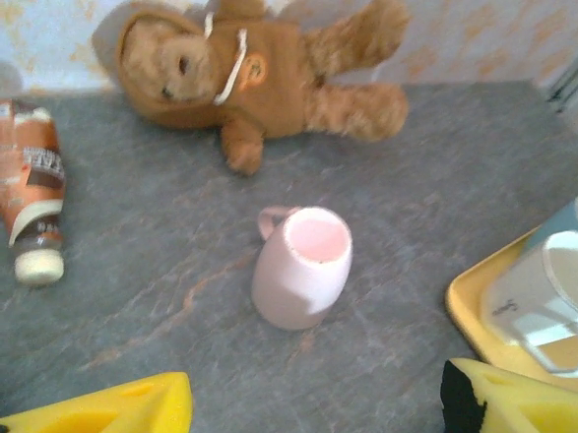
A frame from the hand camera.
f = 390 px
Suppose a hand presses on the camera-view right side of the tube and shoves it sideways; will the tube go toward the gripper or away from the gripper? away from the gripper
In a right-to-left scan of the image, is the tube met after or before the midpoint? after
